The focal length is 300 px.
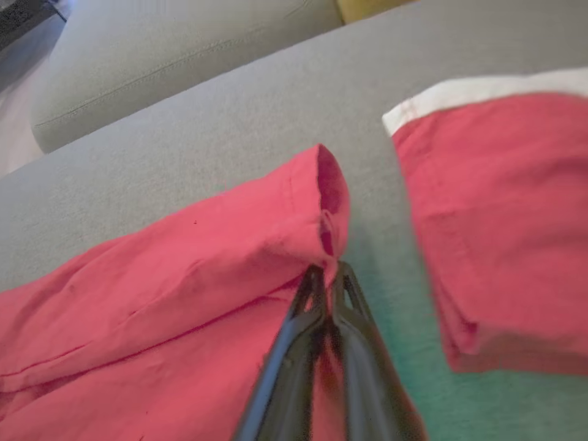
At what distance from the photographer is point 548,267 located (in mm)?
112

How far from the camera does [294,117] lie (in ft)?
0.818

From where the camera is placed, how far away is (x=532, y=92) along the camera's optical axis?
0.480 feet

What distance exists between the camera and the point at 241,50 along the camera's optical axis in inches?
18.31

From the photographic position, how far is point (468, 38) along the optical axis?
242 mm

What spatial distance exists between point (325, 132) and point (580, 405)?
0.214m

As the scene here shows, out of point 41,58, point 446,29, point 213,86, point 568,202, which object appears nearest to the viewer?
point 568,202

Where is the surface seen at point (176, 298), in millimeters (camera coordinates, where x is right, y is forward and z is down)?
(-53, 139, 35)

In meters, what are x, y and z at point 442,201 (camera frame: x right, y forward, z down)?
(0.073, 0.143, -0.009)

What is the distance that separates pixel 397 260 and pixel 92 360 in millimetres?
167

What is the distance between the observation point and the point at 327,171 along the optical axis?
142mm

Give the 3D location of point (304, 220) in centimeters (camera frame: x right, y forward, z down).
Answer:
(0.4, 11.4, 0.0)

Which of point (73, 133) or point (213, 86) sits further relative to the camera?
point (73, 133)

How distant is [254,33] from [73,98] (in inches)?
11.98

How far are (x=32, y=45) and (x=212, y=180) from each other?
2456mm

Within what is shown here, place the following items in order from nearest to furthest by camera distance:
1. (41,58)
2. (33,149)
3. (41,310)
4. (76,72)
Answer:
(41,310) → (76,72) → (33,149) → (41,58)

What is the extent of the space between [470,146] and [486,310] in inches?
3.30

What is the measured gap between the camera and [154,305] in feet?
0.464

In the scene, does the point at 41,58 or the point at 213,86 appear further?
the point at 41,58

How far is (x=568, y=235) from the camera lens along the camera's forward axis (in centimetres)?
11.2

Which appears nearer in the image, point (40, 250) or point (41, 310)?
point (41, 310)

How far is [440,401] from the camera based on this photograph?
13.0 centimetres

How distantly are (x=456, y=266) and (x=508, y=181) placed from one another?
4.5 centimetres
